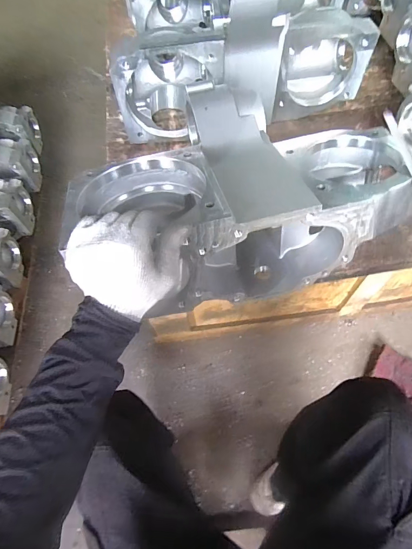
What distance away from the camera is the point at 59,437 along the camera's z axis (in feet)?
0.995

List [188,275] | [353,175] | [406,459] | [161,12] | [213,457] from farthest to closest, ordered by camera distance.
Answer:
[213,457]
[161,12]
[353,175]
[406,459]
[188,275]

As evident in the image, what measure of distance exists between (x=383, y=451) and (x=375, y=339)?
0.582 metres

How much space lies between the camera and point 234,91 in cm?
50.0

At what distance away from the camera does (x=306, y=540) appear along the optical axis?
0.428m

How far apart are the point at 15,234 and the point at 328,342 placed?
0.947m

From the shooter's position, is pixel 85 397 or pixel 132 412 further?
pixel 132 412

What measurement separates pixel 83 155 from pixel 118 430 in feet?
4.567

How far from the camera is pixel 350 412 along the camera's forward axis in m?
0.499

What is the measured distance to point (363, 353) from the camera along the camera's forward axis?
97.7cm

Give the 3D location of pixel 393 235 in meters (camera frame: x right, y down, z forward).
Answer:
(0.313, -0.066, 0.559)

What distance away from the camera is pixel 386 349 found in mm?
959

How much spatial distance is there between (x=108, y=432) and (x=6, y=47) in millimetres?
1820

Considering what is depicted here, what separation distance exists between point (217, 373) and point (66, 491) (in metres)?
0.691

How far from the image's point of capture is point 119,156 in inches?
27.20

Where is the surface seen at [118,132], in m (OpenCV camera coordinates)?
(-0.185, -0.301, 0.701)

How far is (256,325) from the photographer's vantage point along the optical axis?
39.71 inches

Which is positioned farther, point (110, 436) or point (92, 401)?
point (110, 436)

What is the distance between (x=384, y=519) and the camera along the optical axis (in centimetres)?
43.7

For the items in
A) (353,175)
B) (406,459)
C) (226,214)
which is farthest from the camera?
(353,175)

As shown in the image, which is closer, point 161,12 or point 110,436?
point 110,436

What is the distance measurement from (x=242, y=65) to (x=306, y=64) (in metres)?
0.193

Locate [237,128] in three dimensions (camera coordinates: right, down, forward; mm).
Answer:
(46, -212, 484)
